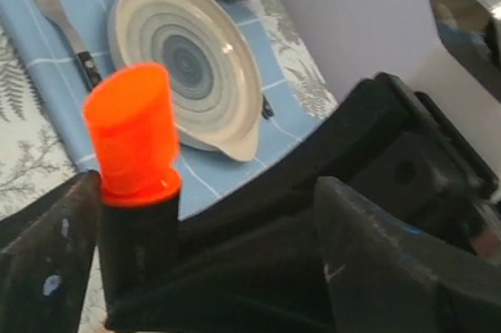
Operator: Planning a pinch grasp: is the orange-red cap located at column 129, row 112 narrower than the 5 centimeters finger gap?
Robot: yes
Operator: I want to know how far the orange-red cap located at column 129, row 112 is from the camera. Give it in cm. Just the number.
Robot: 13.7
